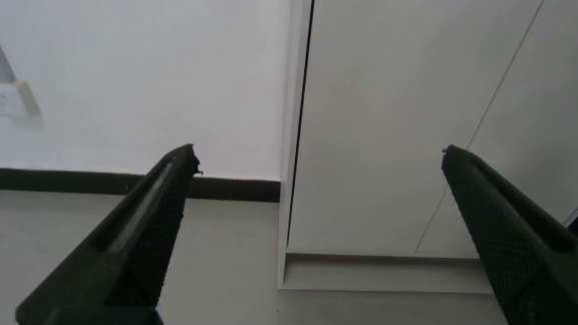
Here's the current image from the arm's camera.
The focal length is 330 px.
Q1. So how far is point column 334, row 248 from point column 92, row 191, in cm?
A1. Approximately 53.3 centimeters.

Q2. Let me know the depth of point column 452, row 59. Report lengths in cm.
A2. Around 33.9 centimeters.

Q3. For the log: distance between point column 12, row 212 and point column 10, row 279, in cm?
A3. Approximately 16.4 centimeters.

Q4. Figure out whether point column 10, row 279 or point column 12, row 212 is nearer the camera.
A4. I'd say point column 10, row 279.

